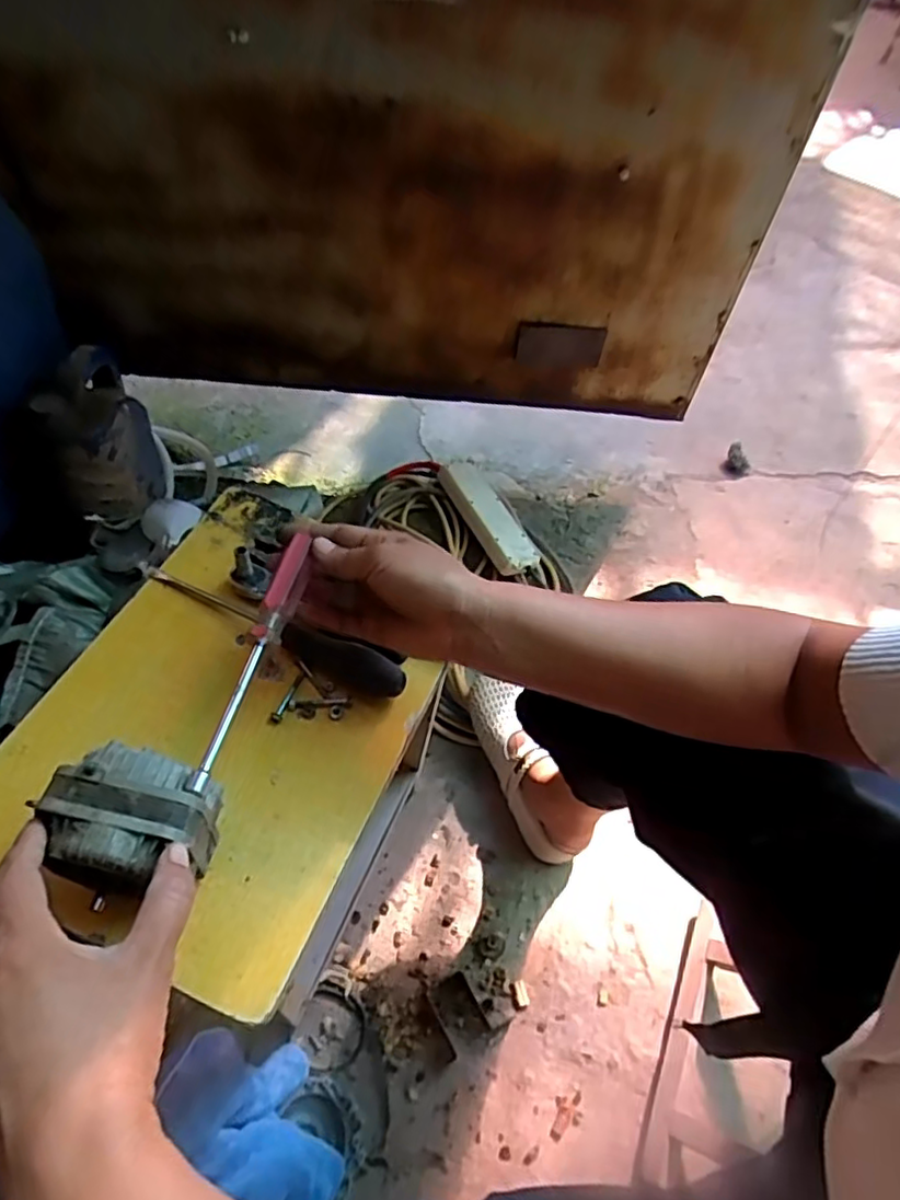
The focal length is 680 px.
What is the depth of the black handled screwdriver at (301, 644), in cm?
50.9
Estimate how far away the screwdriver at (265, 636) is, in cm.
41.1
